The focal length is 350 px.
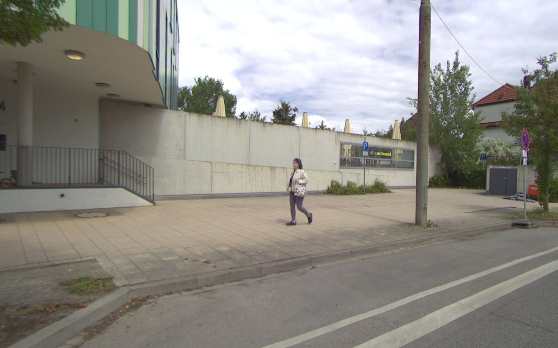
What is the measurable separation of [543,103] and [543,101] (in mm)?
530

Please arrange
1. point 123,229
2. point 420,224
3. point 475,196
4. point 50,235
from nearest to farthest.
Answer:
point 50,235, point 123,229, point 420,224, point 475,196

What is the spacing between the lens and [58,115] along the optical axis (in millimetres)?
12141

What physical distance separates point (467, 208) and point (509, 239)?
18.0ft

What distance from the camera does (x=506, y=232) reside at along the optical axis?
9.30m

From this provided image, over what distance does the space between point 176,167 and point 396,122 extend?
22045 mm

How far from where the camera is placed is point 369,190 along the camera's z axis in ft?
63.5

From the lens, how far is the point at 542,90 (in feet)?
41.3

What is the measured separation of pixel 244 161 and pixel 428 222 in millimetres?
9362

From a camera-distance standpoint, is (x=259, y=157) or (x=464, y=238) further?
(x=259, y=157)

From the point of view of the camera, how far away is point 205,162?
539 inches

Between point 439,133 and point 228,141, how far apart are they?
63.3 feet

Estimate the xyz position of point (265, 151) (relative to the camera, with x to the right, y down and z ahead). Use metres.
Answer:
(-0.64, -1.07, 17.40)

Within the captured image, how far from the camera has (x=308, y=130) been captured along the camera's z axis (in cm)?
1912

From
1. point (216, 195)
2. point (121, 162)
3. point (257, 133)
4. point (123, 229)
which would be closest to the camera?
point (123, 229)

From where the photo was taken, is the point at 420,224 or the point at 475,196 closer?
the point at 420,224

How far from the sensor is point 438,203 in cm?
1503

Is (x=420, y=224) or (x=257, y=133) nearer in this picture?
(x=420, y=224)

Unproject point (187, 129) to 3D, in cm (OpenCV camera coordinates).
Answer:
(-380, -177, 1492)

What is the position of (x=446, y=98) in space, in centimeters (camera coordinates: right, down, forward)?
(1294, -560, 2694)

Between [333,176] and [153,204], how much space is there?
9.89m

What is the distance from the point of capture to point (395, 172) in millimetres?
24247

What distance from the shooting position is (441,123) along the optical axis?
26990mm
